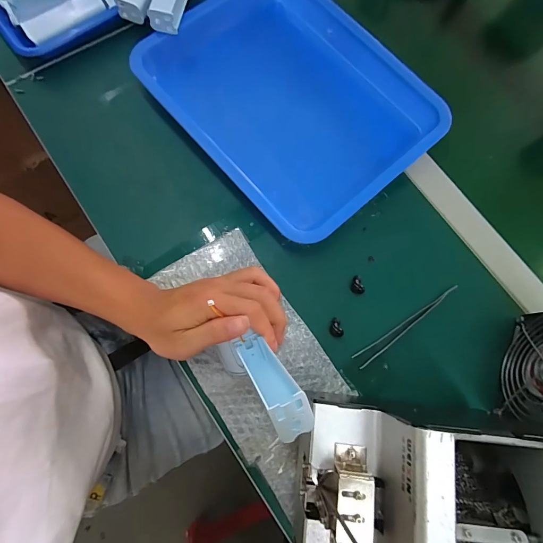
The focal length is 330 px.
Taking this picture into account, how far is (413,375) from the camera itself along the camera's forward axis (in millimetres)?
352

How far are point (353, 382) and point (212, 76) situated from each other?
1.499ft

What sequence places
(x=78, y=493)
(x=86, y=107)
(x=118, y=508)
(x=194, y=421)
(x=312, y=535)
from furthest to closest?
(x=118, y=508) > (x=194, y=421) > (x=86, y=107) > (x=78, y=493) > (x=312, y=535)

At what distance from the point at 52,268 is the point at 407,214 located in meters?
0.39

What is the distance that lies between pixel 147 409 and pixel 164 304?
10.64 inches

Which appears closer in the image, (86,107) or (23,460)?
(23,460)

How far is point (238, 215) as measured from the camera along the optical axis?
0.39 m

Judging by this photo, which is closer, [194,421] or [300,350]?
[300,350]

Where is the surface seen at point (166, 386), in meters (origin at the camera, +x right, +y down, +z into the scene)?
(-0.158, 0.172, 0.491)

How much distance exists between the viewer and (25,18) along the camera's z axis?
16.49 inches

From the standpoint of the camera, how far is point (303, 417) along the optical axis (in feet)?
0.69

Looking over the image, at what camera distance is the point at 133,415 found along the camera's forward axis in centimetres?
45.3

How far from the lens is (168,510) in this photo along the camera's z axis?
1002 mm

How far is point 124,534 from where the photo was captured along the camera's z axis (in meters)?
0.96

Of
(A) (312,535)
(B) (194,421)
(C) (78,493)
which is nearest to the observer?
(A) (312,535)

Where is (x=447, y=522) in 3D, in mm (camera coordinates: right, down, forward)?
(102, 145, 190)

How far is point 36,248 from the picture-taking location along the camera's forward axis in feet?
1.04

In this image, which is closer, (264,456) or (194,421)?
(264,456)

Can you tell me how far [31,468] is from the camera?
268 millimetres

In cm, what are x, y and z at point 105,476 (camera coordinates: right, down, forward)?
(-21.5, 26.6, 42.6)

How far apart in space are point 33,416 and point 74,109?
363mm

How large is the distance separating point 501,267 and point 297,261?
0.24m

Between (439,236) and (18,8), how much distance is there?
23.64 inches
